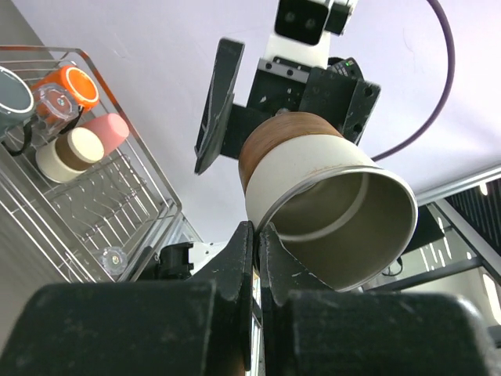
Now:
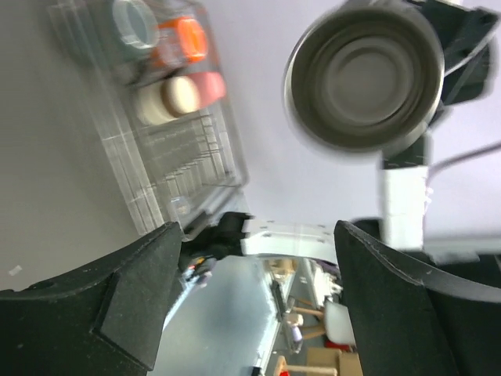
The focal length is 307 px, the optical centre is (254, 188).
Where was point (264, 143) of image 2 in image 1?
[188, 167]
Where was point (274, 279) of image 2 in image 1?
hidden
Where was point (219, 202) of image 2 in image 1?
[159, 236]
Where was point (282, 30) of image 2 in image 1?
[174, 56]
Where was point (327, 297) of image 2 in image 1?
hidden
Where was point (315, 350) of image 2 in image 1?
hidden
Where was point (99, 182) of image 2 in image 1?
[11, 261]
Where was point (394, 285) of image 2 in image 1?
on the gripper
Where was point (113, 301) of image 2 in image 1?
on the gripper
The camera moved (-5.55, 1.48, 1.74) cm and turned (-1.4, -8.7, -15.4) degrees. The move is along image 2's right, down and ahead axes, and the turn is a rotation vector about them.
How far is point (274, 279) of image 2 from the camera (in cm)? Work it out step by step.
In image 1: hidden, so can't triangulate
Estimated depth ≈ 110.9 cm
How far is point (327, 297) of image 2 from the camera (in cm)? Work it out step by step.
In image 1: hidden, so can't triangulate
Estimated depth ≈ 165.6 cm
